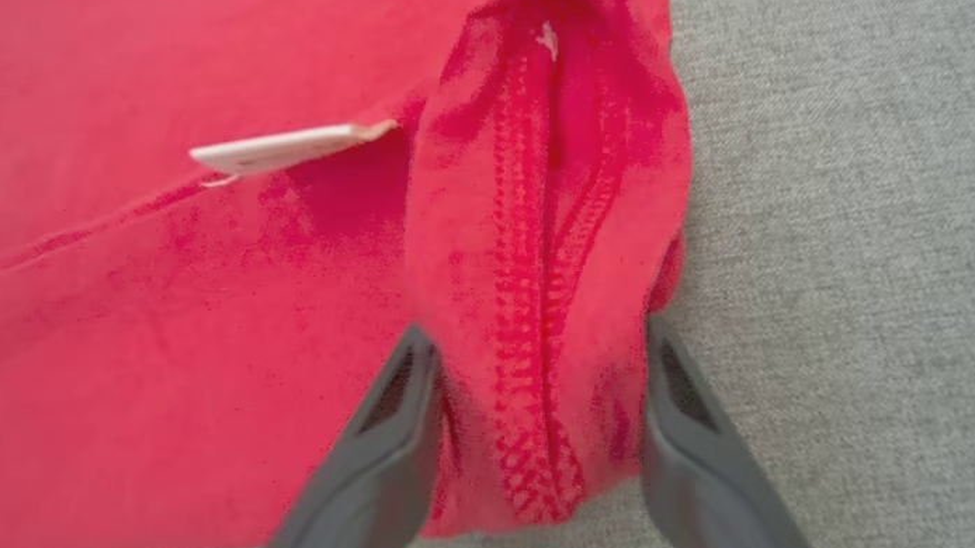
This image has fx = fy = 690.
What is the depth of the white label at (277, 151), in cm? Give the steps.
True span ~ 3.9 cm
Edges: (202, 164), (385, 134)
Apparent span = sqrt((385 - 202)**2 + (164 - 134)**2) = 185 px
Distance = focal length * true span / apparent span = 690 * 3.9 / 185 = 14.5 cm
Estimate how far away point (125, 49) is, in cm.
20.7
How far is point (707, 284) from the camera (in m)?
0.134
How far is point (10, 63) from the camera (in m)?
0.221
